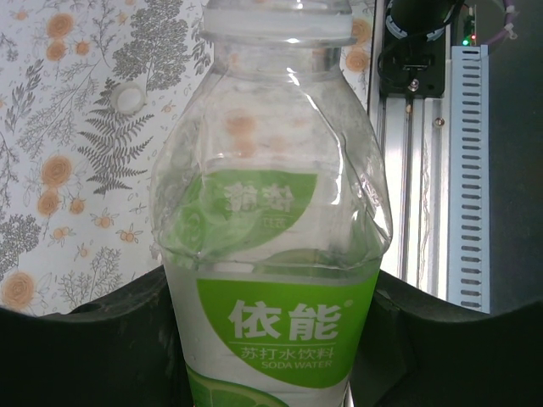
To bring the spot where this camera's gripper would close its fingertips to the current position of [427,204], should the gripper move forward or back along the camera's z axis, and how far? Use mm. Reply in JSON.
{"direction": "forward", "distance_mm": 205}

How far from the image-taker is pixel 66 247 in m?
0.389

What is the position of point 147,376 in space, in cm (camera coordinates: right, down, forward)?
(-2.7, 3.8, 7.3)

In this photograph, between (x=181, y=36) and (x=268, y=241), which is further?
(x=181, y=36)

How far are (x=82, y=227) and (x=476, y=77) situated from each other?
0.492 meters

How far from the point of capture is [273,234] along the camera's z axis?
0.231 feet

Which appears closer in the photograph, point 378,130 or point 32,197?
point 378,130

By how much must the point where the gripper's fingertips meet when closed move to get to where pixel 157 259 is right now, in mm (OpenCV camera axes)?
(-126, 44, 224)

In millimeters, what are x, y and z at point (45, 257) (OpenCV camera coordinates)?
(-264, 63, 389)

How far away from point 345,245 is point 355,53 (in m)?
0.391

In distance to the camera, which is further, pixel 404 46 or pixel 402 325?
pixel 404 46

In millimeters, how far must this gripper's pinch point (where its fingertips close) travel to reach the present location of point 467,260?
279

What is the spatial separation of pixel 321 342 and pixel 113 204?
14.66 inches

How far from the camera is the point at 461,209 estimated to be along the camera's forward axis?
349 millimetres

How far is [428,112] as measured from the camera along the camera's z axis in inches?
14.78

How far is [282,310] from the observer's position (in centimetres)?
7.5

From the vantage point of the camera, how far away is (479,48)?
0.386 m

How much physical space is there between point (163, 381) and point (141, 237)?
321mm

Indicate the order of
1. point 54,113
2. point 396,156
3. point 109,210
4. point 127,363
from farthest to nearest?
point 54,113
point 109,210
point 396,156
point 127,363

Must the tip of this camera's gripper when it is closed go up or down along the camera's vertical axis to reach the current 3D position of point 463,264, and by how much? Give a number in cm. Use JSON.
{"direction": "down", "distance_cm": 4.3}

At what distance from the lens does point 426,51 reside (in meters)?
0.379

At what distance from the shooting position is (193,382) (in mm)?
93

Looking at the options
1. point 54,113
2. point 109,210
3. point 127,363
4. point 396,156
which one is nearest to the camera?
point 127,363

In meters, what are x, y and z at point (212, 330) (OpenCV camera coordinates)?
(-0.013, 0.030, 0.079)

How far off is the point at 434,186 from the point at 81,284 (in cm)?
40.9

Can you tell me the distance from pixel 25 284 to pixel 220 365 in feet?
1.341

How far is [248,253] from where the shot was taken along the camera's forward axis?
0.070 m
